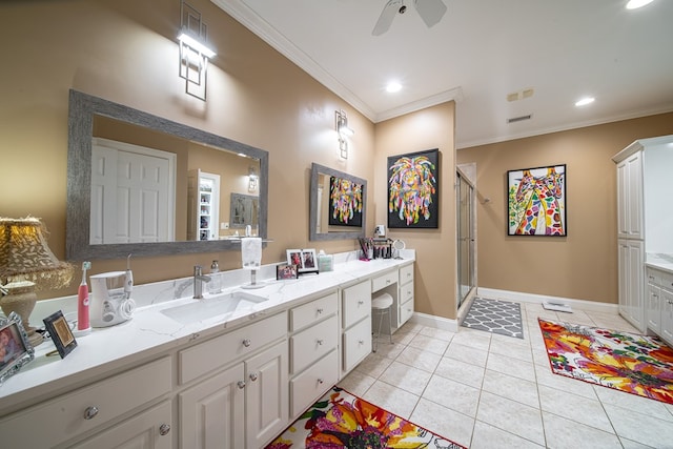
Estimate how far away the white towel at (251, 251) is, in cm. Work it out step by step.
Opposite edges: (251, 237), (251, 269)
Physical size: about 22.4 cm
Size in the image = 269 - 237 = 32 px
Focal length: about 240 px
Distance from the camera = focal length * physical size / size in the image = 240 * 22.4 / 32 = 168.0 cm
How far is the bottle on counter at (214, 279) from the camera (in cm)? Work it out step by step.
Opposite edges: (214, 260), (214, 294)
Physical size: about 21.7 cm
Size in the image = 294 - 260 = 34 px
Distance from the camera = focal length * physical size / size in the image = 240 * 21.7 / 34 = 153.2 cm
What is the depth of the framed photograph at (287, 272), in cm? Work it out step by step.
Opposite edges: (276, 271), (298, 272)
Physical size: about 18.2 cm
Size in the image = sqrt((298 - 276)^2 + (272 - 271)^2) = 22 px
Distance from the camera = focal length * physical size / size in the image = 240 * 18.2 / 22 = 198.5 cm
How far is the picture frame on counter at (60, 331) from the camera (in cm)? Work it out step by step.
Opposite edges: (50, 314), (70, 353)
Physical size: about 14.1 cm
Size in the image = sqrt((70 - 50)^2 + (353 - 314)^2) = 44 px
Distance from the camera = focal length * physical size / size in the image = 240 * 14.1 / 44 = 76.9 cm
